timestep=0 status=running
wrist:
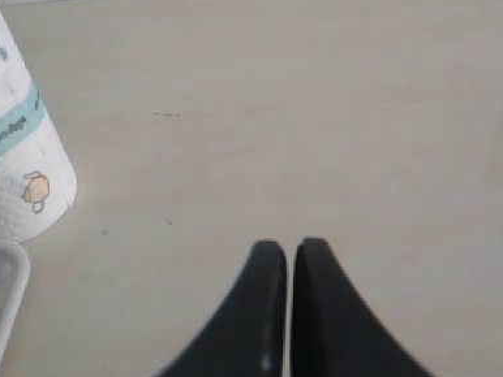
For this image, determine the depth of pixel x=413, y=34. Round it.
About 53 cm.
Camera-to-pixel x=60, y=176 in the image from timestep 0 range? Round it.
I'd estimate 42 cm.
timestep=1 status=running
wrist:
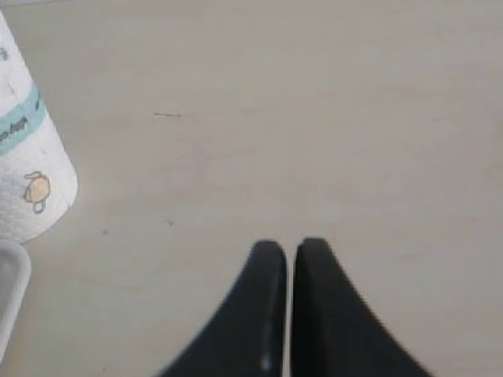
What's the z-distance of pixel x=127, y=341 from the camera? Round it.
Depth: 35 cm.
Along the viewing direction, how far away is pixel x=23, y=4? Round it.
I'd say 70 cm.
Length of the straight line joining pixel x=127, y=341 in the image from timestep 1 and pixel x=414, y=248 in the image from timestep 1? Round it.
Just about 16 cm.
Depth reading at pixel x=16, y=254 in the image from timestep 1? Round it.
The camera is 39 cm from pixel x=16, y=254 in the image from timestep 1.
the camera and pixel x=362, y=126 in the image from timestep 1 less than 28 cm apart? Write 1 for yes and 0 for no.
0
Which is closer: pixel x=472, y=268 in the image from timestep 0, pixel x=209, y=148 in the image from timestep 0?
Pixel x=472, y=268 in the image from timestep 0 is closest.
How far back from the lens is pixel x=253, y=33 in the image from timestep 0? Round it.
Estimated at 57 cm.
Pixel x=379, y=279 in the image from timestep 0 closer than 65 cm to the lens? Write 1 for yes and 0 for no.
1
